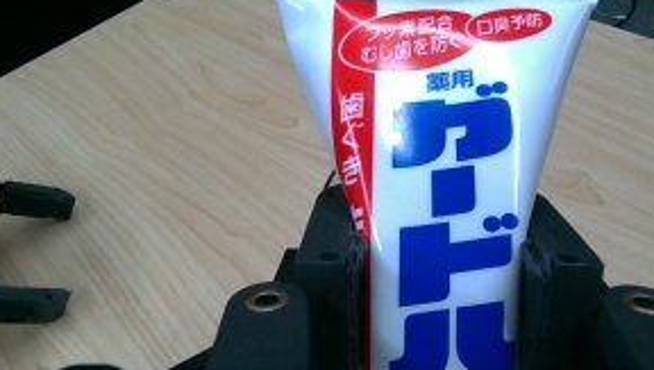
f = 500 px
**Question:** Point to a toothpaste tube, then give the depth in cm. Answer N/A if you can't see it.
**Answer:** (441, 216), 8.1 centimeters

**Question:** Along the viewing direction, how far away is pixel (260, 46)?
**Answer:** 46.4 centimeters

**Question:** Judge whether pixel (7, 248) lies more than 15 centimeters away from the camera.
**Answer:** Yep

